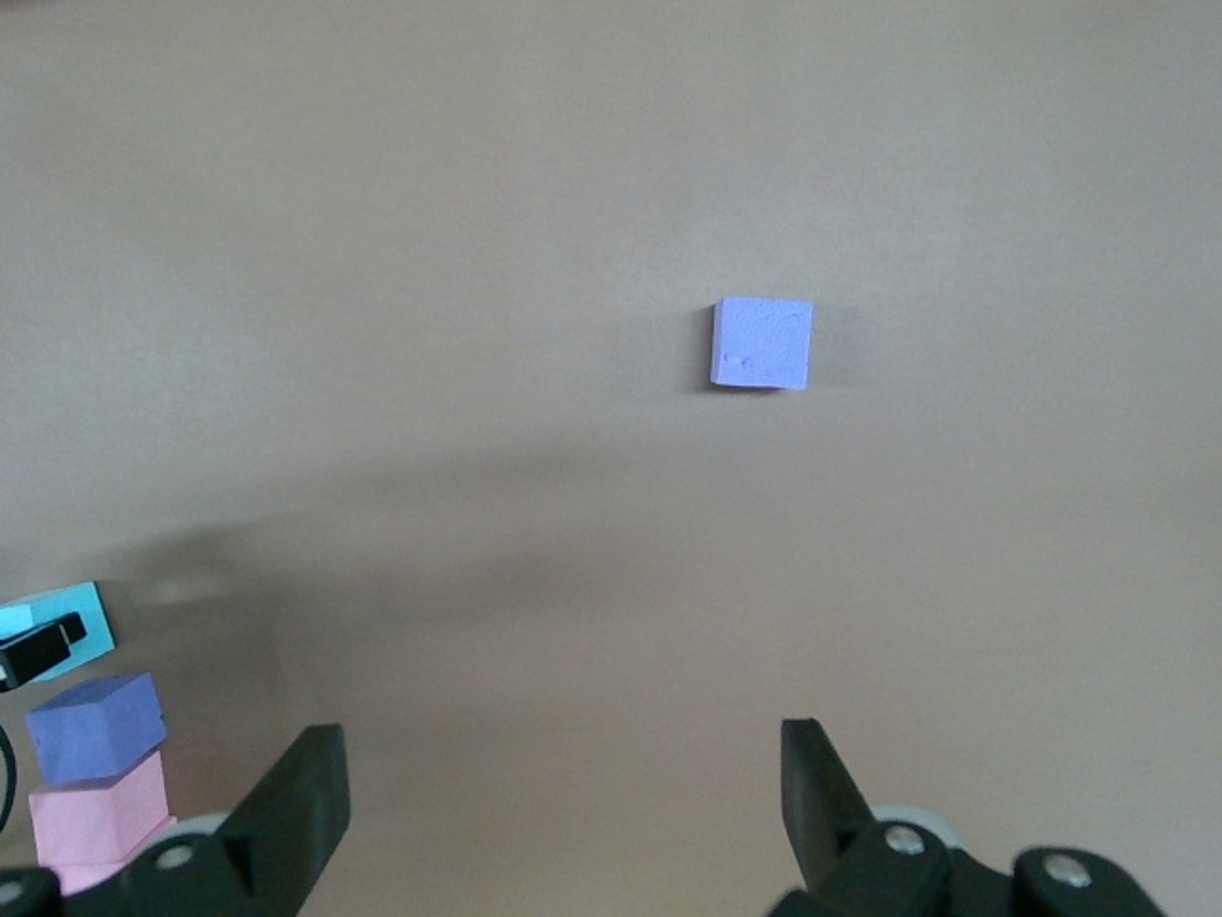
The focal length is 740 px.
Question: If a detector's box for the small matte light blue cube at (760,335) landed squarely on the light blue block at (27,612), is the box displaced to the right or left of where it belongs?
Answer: left

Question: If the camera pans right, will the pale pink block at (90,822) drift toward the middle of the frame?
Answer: no

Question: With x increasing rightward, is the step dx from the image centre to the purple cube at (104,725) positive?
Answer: no

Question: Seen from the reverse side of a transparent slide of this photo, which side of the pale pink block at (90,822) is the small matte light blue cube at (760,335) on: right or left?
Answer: left

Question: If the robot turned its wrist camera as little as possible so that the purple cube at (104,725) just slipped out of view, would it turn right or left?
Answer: right

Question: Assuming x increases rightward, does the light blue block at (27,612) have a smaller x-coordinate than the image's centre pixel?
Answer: yes

